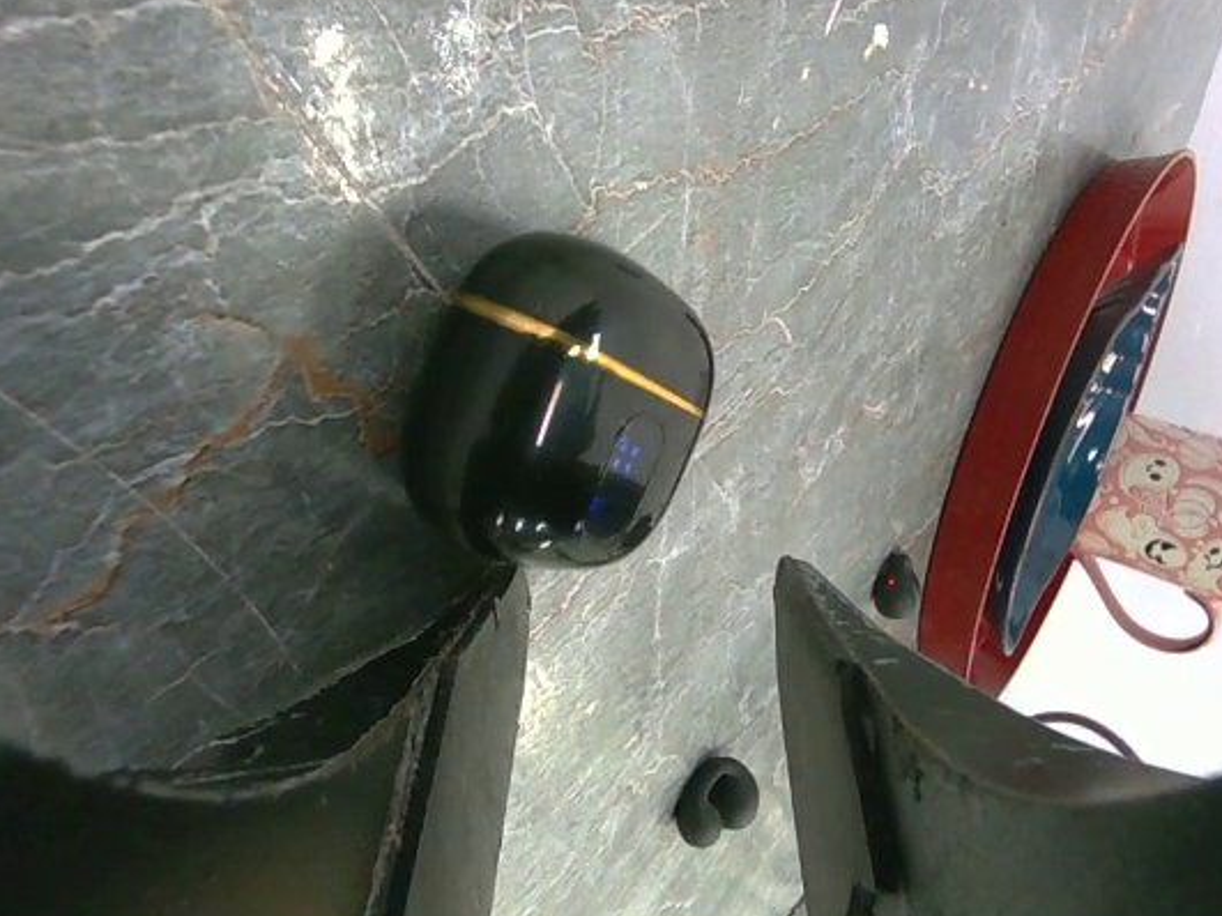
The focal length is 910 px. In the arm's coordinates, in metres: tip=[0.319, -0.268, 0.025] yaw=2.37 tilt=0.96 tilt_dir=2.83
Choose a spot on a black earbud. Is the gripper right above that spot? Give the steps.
Black earbud: pixel (719, 797)
Going straight down, the gripper lands at: (560, 539)
Offset right in the picture ~ 0.055 m
Offset up in the picture ~ -0.117 m
Picture right, in the arm's axes = (cos(yaw), sin(yaw)) = (cos(2.37), sin(2.37)) = (-0.717, 0.697)
Picture up, in the arm's axes = (-sin(yaw), cos(yaw)) = (-0.697, -0.717)
Move = offset right * picture right + offset up * picture up = 0.055 * (-0.717, 0.697) + (-0.117) * (-0.697, -0.717) = (0.042, 0.122) m
Goal = tip + move = (0.319, -0.268) + (0.042, 0.122) = (0.361, -0.146) m
Distance to move = sqrt(0.042**2 + 0.122**2) = 0.129 m
Lined up (within 0.02 m)? 0.129 >= 0.02, so no
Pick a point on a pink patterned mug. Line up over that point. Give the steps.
Pink patterned mug: pixel (1188, 509)
Going straight down, the gripper lands at: (560, 539)
Offset right in the picture ~ 0.400 m
Offset up in the picture ~ -0.165 m (measured parallel to the ground, though from here the point appears above the landing spot)
Picture right, in the arm's axes = (cos(yaw), sin(yaw)) = (cos(2.37), sin(2.37)) = (-0.717, 0.697)
Picture up, in the arm's axes = (-sin(yaw), cos(yaw)) = (-0.697, -0.717)
Move = offset right * picture right + offset up * picture up = 0.400 * (-0.717, 0.697) + (-0.165) * (-0.697, -0.717) = (-0.172, 0.397) m
Goal = tip + move = (0.319, -0.268) + (-0.172, 0.397) = (0.147, 0.129) m
Distance to move = sqrt((-0.172)**2 + 0.397**2) = 0.433 m
Lined up before moving (within 0.02 m)? 0.433 >= 0.02, so no
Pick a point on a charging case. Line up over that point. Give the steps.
Charging case: pixel (560, 399)
Going straight down, the gripper lands at: (560, 539)
Offset right in the picture ~ -0.023 m
Offset up in the picture ~ 0.042 m
Picture right, in the arm's axes = (cos(yaw), sin(yaw)) = (cos(2.37), sin(2.37)) = (-0.717, 0.697)
Picture up, in the arm's axes = (-sin(yaw), cos(yaw)) = (-0.697, -0.717)
Move = offset right * picture right + offset up * picture up = -0.023 * (-0.717, 0.697) + 0.042 * (-0.697, -0.717) = (-0.013, -0.046) m
Goal = tip + move = (0.319, -0.268) + (-0.013, -0.046) = (0.306, -0.314) m
Distance to move = sqrt((-0.013)**2 + (-0.046)**2) = 0.048 m
Lined up before moving (within 0.02 m)? 0.048 >= 0.02, so no
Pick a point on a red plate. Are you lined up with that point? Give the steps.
Red plate: pixel (1128, 219)
Going straight down, the gripper lands at: (560, 539)
Offset right in the picture ~ 0.300 m
Offset up in the picture ~ 0.002 m
Picture right, in the arm's axes = (cos(yaw), sin(yaw)) = (cos(2.37), sin(2.37)) = (-0.717, 0.697)
Picture up, in the arm's axes = (-sin(yaw), cos(yaw)) = (-0.697, -0.717)
Move = offset right * picture right + offset up * picture up = 0.300 * (-0.717, 0.697) + 0.002 * (-0.697, -0.717) = (-0.216, 0.208) m
Goal = tip + move = (0.319, -0.268) + (-0.216, 0.208) = (0.103, -0.060) m
Distance to move = sqrt((-0.216)**2 + 0.208**2) = 0.300 m
Lined up (within 0.02 m)? 0.300 >= 0.02, so no
